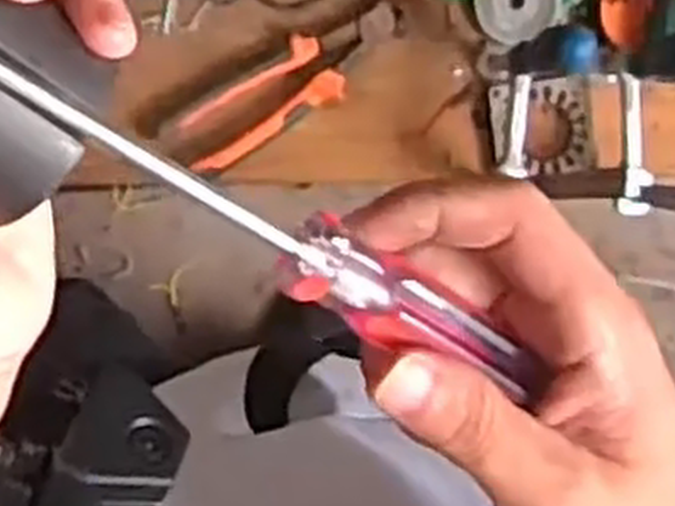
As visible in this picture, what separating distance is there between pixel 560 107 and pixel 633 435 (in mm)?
634

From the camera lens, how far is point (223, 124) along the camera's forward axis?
0.885 metres

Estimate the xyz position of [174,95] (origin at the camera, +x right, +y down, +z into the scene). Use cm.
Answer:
(-11.8, -11.4, 88.5)

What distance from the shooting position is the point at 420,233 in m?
0.288

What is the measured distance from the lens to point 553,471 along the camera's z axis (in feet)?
0.957

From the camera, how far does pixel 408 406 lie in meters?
0.285

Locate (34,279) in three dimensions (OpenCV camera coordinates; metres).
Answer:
(-0.072, 0.006, 0.295)

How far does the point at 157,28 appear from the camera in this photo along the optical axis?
0.889m

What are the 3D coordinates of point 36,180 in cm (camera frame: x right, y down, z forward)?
(-6.1, -1.5, 25.1)

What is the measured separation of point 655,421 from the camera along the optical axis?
0.997ft

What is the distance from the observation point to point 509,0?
885 millimetres

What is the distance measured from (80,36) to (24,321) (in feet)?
0.256

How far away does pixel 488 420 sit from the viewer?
288 mm

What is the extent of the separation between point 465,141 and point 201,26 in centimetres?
21.2

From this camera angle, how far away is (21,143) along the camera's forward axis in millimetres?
245

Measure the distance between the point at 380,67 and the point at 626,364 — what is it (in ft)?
2.009
